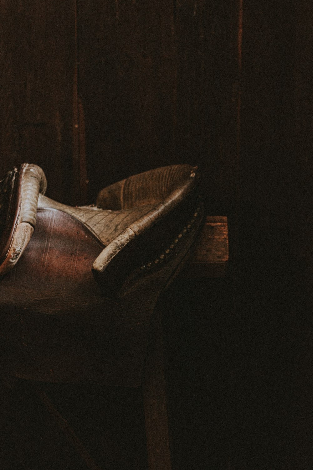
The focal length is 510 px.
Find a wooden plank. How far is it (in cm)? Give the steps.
Position in the image: (209, 250)
Edges: (201, 277), (221, 216)
Size in pixels = √((221 − 201)² + (277 − 216)²) = 64 px
Real size ≈ 15.4 cm
Depth = focal length × real size / size in pixels = 510 × 15.4 / 64 = 122.7 cm
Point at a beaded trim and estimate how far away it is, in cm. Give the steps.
Position in the image: (173, 243)
Edges: (146, 269), (200, 206)
Size in pixels = √((200 − 146)² + (269 − 206)²) = 83 px
Real size ≈ 18.7 cm
Depth = focal length × real size / size in pixels = 510 × 18.7 / 83 = 114.9 cm
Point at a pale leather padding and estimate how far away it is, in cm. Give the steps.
Position in the image: (99, 217)
Edges: (38, 206), (146, 213)
Size in pixels = √((146 − 38)² + (213 − 206)²) = 108 px
Real size ≈ 25.3 cm
Depth = focal length × real size / size in pixels = 510 × 25.3 / 108 = 119.5 cm
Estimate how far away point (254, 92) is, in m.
1.533
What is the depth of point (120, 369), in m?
1.066
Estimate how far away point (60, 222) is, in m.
1.163
